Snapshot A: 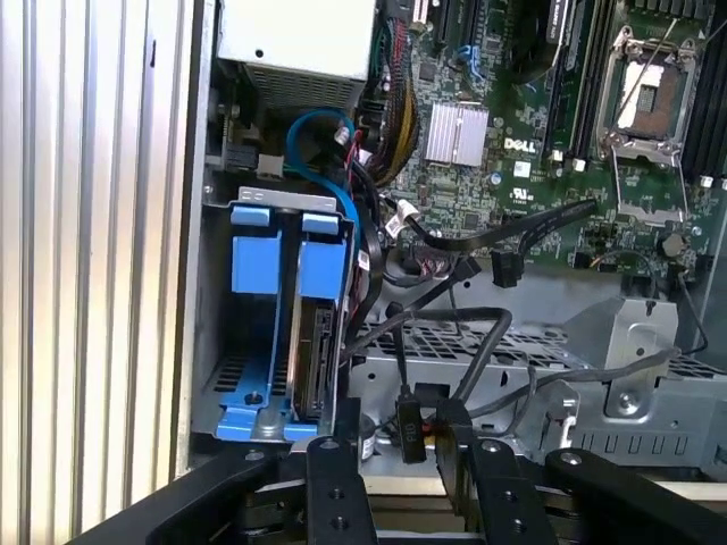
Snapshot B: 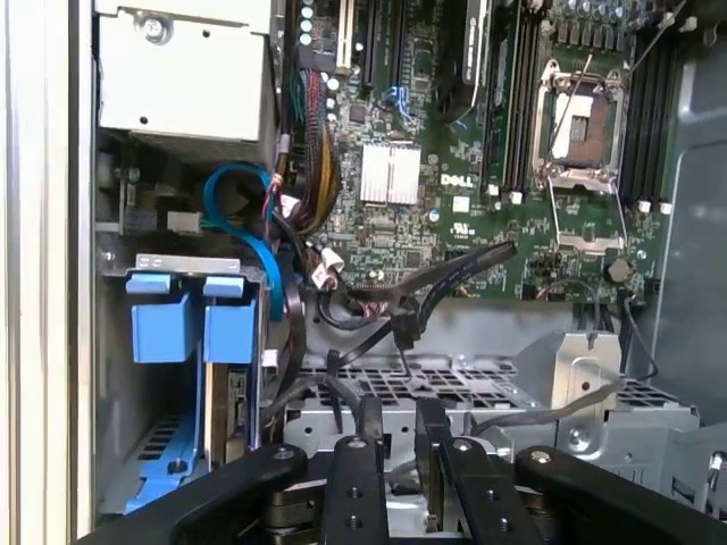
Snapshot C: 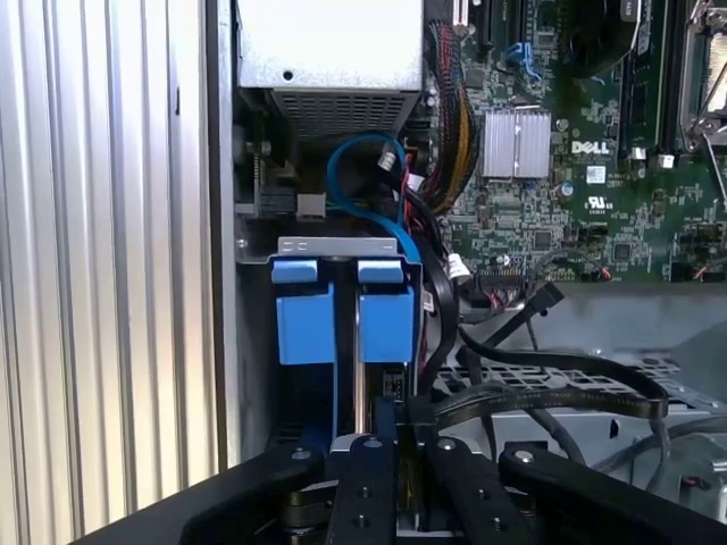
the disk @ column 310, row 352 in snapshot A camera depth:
22.2 cm.
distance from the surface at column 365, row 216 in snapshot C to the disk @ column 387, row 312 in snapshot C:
6.9 cm.
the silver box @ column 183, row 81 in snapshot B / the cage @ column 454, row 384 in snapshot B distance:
26.7 cm.
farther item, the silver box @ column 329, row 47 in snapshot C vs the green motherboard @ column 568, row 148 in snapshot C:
The green motherboard.
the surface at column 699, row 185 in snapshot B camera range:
36.0 cm.
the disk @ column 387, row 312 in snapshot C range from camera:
17.0 cm.
